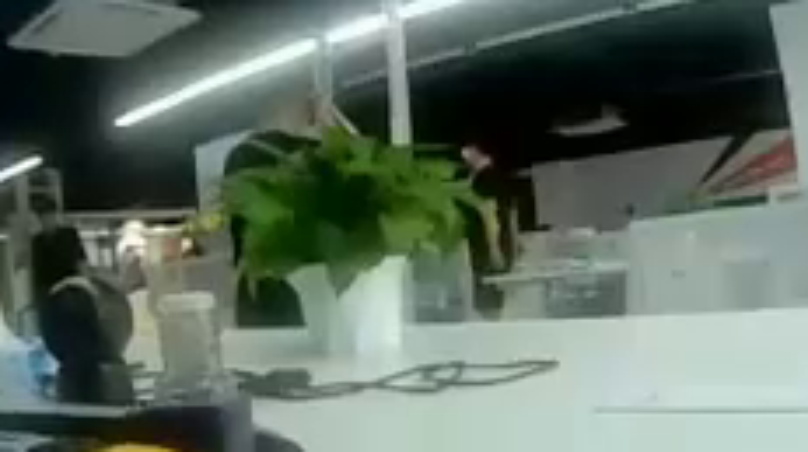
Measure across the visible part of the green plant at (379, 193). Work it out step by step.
True span ≈ 31.3 cm
Endpoints: (244, 246), (453, 165)
Span in pixels = sqrt((453 - 244)^2 + (246 - 165)^2) = 224 px
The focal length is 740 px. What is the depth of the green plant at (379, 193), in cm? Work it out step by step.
Distance = focal length * true span / span in pixels = 740 * 31.3 / 224 = 103.4 cm
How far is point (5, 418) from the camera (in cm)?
25.3
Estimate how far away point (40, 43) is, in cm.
427.2
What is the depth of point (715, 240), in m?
1.302
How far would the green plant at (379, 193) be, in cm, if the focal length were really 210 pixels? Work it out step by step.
Distance = focal length * true span / span in pixels = 210 * 31.3 / 224 = 29.3 cm
